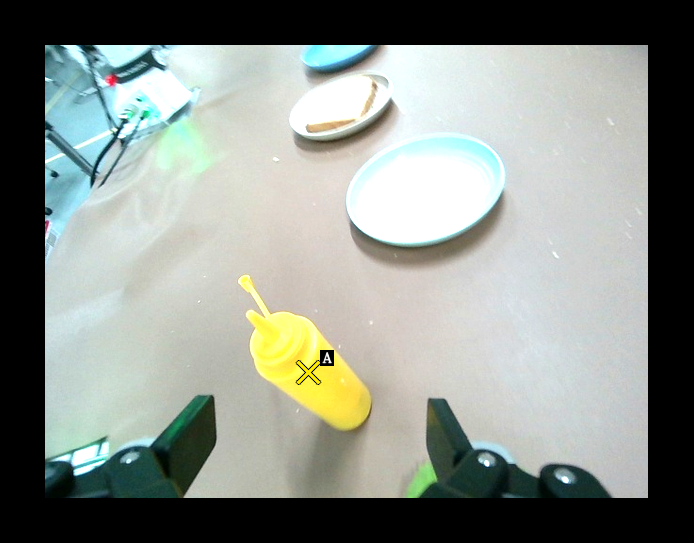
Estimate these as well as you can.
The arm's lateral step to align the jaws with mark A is 1.5 centimeters to the left.
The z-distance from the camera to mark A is 23.6 centimeters.
